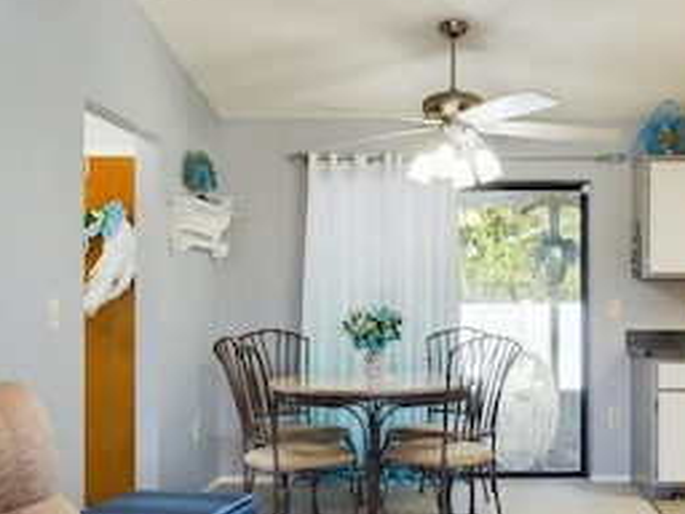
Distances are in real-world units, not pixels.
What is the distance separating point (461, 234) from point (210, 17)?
2.20 meters

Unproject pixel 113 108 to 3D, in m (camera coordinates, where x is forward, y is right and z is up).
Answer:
(4.39, -1.00, 0.66)

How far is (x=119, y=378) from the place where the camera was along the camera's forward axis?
201 inches

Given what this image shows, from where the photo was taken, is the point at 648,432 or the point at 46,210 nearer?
the point at 46,210

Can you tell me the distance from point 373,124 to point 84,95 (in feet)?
8.00

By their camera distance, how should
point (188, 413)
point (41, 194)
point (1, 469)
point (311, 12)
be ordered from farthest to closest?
point (188, 413), point (311, 12), point (41, 194), point (1, 469)

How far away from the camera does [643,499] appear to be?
211 inches

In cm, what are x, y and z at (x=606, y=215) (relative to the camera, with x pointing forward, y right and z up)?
(594, 171, 27)

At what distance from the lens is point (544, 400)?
19.7ft

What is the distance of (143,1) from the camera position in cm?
471

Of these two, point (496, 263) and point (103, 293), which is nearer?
point (103, 293)

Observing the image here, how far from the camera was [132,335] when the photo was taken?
5092 mm

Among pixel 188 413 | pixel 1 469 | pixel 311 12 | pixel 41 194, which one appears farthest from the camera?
pixel 188 413

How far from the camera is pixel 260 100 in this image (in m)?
5.97

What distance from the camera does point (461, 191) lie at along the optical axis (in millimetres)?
6137

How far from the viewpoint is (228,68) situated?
549cm

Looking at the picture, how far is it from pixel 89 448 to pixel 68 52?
85.7 inches

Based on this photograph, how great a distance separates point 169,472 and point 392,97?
2.52m

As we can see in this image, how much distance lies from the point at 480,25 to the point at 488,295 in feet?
6.60

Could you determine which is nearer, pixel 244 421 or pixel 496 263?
pixel 244 421

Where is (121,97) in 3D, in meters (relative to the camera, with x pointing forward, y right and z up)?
(4.49, -0.99, 0.73)

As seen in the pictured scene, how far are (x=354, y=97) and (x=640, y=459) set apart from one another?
284 centimetres

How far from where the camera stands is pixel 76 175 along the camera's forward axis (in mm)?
4040
